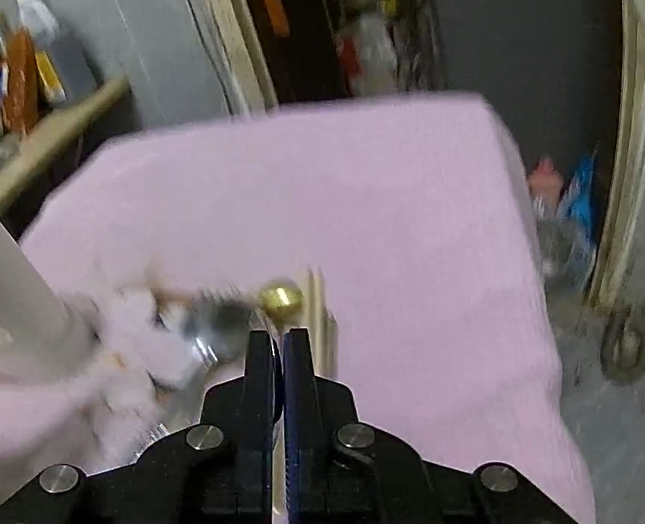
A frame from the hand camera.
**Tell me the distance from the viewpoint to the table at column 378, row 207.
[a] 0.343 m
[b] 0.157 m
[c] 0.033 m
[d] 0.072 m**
a

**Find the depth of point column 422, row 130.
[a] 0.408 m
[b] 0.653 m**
a

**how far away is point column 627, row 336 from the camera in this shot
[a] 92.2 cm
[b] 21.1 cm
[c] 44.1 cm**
a

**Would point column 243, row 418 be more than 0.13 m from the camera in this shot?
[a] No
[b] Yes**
a

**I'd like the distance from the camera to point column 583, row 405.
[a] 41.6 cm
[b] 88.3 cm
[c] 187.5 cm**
b

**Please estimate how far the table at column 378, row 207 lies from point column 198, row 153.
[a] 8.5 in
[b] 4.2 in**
a

